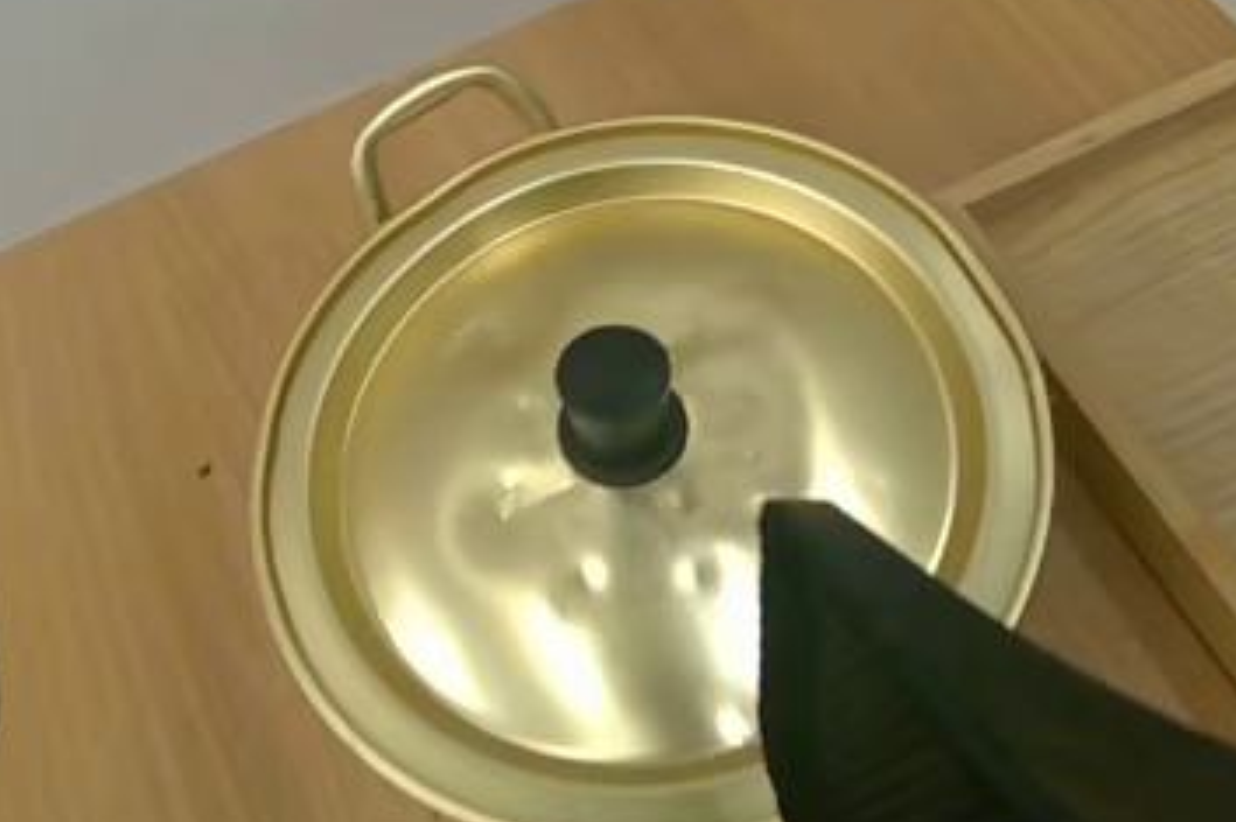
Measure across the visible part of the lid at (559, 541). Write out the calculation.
Physical span ~ 16.9 cm
Edges: (337, 733), (939, 214)
Apparent span = sqrt((939 - 337)**2 + (733 - 214)**2) = 795 px
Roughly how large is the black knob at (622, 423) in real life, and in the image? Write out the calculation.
Physical span ~ 3.4 cm
Edges: (616, 325), (626, 486)
Apparent span = sqrt((626 - 616)**2 + (486 - 325)**2) = 161 px
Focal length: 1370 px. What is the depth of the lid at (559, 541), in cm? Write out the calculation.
Depth = focal length * physical span / apparent span = 1370 * 16.9 / 795 = 29.1 cm
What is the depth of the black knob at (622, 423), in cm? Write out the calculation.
Depth = focal length * physical span / apparent span = 1370 * 3.4 / 161 = 28.9 cm
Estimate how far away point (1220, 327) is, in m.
0.35
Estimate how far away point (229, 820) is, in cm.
33.4
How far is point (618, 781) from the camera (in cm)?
25.3
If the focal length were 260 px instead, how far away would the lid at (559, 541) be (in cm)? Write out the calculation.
Depth = focal length * physical span / apparent span = 260 * 16.9 / 795 = 5.5 cm
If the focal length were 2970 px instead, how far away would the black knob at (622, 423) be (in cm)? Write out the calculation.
Depth = focal length * physical span / apparent span = 2970 * 3.4 / 161 = 62.7 cm
